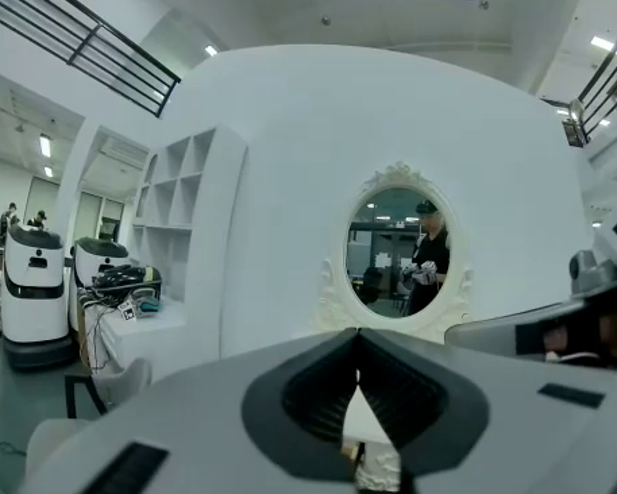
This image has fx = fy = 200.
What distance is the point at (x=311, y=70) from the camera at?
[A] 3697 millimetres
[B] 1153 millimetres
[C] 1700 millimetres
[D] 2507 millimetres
[B] 1153 millimetres
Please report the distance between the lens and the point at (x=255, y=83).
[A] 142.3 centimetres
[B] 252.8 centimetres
[A] 142.3 centimetres
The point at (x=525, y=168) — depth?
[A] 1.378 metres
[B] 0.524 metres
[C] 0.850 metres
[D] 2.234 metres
[B] 0.524 metres
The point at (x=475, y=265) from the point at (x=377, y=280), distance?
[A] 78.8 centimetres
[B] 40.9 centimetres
[B] 40.9 centimetres
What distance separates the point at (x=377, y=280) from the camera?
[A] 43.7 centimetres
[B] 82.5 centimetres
[B] 82.5 centimetres
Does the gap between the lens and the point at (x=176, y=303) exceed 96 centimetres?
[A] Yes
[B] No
[A] Yes
